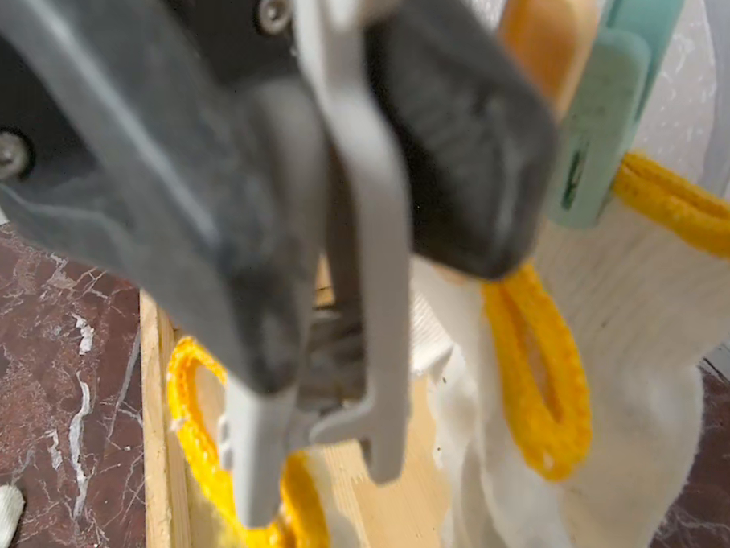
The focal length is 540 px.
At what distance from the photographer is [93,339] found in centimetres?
47.4

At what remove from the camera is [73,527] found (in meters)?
0.362

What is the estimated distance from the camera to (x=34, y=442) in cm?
40.5

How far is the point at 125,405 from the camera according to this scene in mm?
427

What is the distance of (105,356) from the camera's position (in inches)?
18.13

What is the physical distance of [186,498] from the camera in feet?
1.184

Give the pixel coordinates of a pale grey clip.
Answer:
[354,175]

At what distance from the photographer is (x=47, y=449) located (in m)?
0.402

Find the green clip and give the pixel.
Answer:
(605, 134)

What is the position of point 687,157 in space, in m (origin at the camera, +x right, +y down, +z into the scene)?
(0.242, -0.085, 0.460)

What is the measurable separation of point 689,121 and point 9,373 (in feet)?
1.952

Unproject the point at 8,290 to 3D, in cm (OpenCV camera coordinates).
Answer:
(-37.6, 1.7, 52.0)

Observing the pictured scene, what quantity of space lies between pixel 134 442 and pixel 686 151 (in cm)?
47.8

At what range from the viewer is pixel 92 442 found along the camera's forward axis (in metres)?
0.405
